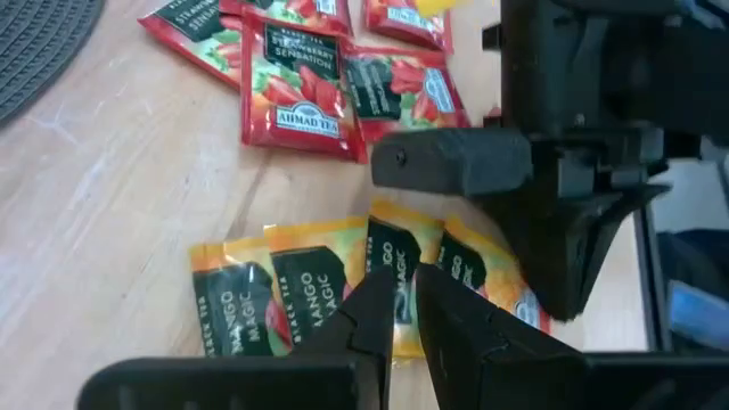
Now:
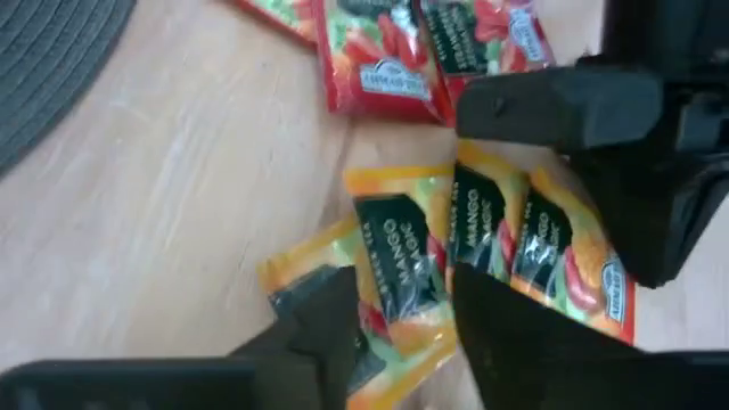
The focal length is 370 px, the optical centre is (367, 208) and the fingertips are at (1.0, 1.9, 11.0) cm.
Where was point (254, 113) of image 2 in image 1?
[177, 141]
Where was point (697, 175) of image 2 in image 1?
[579, 219]
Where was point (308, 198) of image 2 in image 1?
[217, 218]
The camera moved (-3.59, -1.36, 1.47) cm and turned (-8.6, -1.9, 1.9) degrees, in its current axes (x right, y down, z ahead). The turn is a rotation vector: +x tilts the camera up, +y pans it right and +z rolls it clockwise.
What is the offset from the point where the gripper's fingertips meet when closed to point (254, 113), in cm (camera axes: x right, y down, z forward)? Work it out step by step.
Match in image 1: (177, 141)
Lens distortion: small
Without the rotation = (177, 141) rotated by (8.6, 1.9, -1.9) degrees = (182, 90)
Shift in x = 182 - 254 = -72 px
Pixels from centre = 182 - 367 = -185 px
Depth = (focal length · move right - pixels from centre · move ahead) / shift = (370 · (-3.59) - (-185) · 1.47) / (-72) = (-1328.3 - (-271.95)) / (-72) = -1056.35 / (-72) = 14.7 cm
Right of the camera = (x - centre x) · depth / focal length = (254 - 367) · 14.7 / 370 = -4.5 cm
Down from the camera = (y - centre y) · depth / focal length = (113 - 208) · 14.7 / 370 = -3.8 cm
Offset = (right, down, depth) - fingertips = (-4.5, -3.8, 14.7) - (1.0, 1.9, 11.0) = (-5.5, -5.7, 3.7) cm
Between the fingers? no
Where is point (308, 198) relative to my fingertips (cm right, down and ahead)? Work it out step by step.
Match in image 1: (217, 218)
Lens distortion: small
Without the rotation = (217, 218) rotated by (8.6, 1.9, -1.9) degrees = (230, 167)
Shift in x = 230 - 308 = -78 px
Pixels from centre = 230 - 367 = -137 px
Depth = (focal length · move right - pixels from centre · move ahead) / shift = (370 · (-3.59) - (-137) · 1.47) / (-78) = (-1328.3 - (-201.39)) / (-78) = -1126.91 / (-78) = 14.4 cm
Right of the camera = (x - centre x) · depth / focal length = (308 - 367) · 14.4 / 370 = -2.3 cm
Down from the camera = (y - centre y) · depth / focal length = (198 - 208) · 14.4 / 370 = -0.4 cm
Offset = (right, down, depth) - fingertips = (-2.3, -0.4, 14.4) - (1.0, 1.9, 11.0) = (-3.3, -2.3, 3.4) cm
Between the fingers? no
